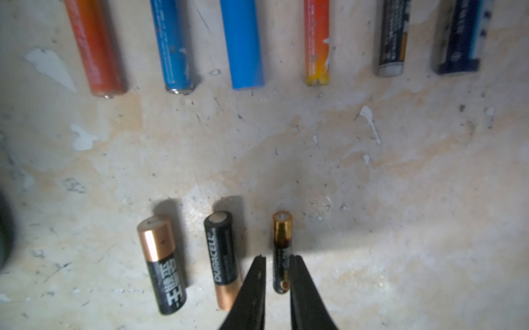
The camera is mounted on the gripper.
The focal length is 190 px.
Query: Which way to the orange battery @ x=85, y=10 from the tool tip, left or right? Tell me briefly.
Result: Left, that's it.
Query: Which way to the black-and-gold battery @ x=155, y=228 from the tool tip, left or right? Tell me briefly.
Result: Left, that's it.
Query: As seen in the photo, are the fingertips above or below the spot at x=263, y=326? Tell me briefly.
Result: In the photo, the fingertips are above the spot at x=263, y=326.
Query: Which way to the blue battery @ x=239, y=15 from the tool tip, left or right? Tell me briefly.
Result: Left, that's it.
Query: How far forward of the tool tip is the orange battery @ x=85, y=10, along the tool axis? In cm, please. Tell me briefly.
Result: 1.9 cm in the pointing direction.
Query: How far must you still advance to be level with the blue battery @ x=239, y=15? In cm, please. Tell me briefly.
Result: Close to 2.0 cm.
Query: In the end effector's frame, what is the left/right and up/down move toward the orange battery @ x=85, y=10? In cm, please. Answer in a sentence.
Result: You'd move 6.7 cm left and 10.3 cm up.
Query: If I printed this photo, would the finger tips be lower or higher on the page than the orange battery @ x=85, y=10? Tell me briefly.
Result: The finger tips are lower in the photo.
